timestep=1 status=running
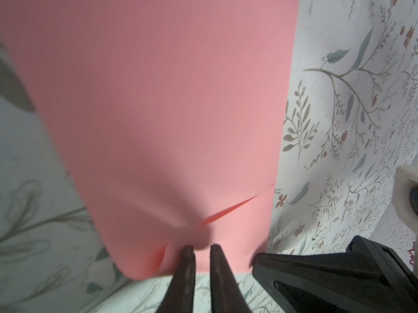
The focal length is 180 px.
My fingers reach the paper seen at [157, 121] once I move 2 centimeters to the left, 7 centimeters up and 0 centimeters forward.
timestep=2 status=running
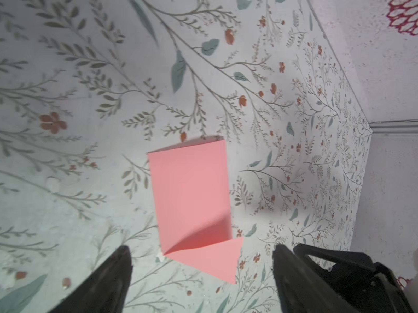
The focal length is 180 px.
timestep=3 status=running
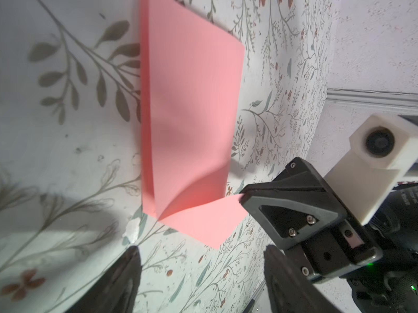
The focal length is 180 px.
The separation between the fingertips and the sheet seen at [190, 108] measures 8 centimeters.
